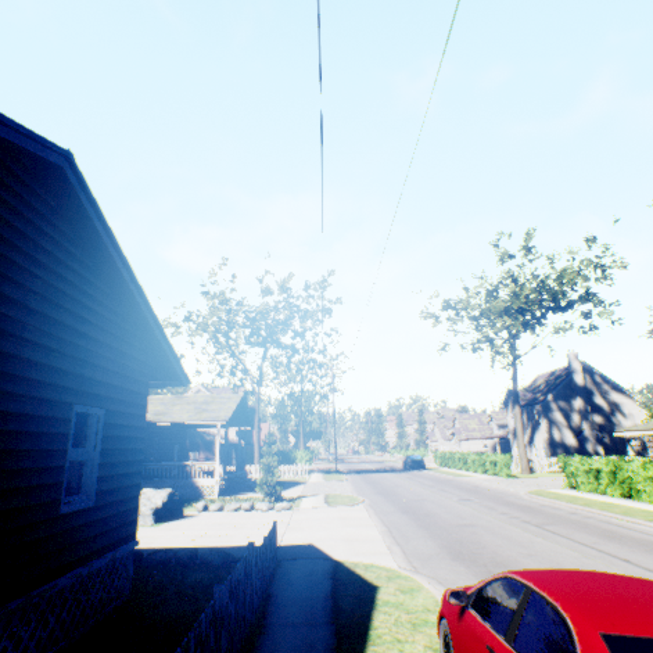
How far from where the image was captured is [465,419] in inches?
3158

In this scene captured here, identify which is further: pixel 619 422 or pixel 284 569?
pixel 619 422

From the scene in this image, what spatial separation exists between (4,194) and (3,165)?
0.37 meters

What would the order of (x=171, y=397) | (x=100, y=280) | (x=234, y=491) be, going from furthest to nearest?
(x=171, y=397) > (x=234, y=491) > (x=100, y=280)

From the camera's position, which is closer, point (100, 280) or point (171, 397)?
point (100, 280)

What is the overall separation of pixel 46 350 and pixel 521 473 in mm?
43554

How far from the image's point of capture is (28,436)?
19.0 ft

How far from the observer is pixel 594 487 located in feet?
81.0

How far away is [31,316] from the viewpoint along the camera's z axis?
587 cm

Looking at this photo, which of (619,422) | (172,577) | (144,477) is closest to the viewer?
(172,577)

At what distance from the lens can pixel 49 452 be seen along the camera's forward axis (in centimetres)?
626

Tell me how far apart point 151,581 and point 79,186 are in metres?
8.74

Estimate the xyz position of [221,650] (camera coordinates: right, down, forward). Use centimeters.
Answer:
(-121, 364, 510)

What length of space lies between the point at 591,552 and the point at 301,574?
779 cm

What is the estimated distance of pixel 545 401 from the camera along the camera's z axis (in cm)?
5020

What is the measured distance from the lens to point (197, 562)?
1177cm

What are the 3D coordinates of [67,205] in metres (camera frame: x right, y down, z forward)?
(-3.94, -1.83, 6.46)

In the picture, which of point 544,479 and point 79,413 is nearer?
point 79,413

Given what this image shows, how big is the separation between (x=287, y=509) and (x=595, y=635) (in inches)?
758

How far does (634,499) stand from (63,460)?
80.3 feet

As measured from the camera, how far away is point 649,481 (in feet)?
68.5

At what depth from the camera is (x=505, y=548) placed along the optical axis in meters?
12.8

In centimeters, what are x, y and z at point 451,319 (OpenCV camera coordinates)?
(1302, -80, 4763)
